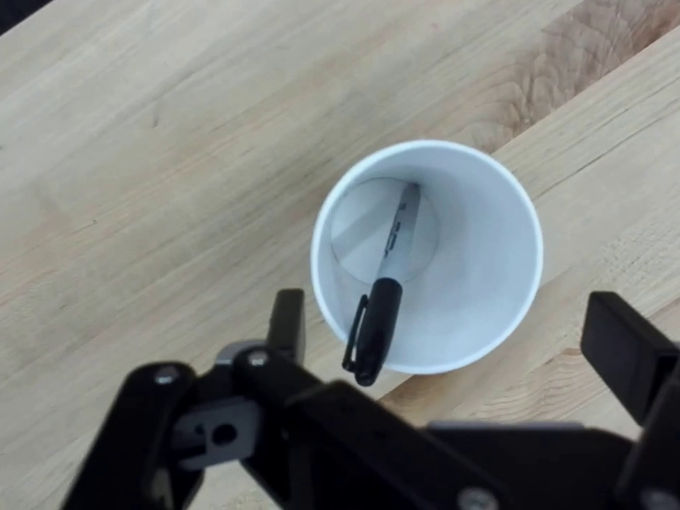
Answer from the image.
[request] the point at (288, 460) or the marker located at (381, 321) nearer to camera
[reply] That would be the point at (288, 460).
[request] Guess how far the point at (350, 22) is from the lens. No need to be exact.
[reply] 283 mm.
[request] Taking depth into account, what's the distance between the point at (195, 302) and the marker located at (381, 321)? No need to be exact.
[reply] It's about 142 mm.
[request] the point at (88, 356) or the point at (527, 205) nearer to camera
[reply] The point at (527, 205) is the nearer one.
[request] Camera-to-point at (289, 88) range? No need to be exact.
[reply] Its depth is about 286 mm.
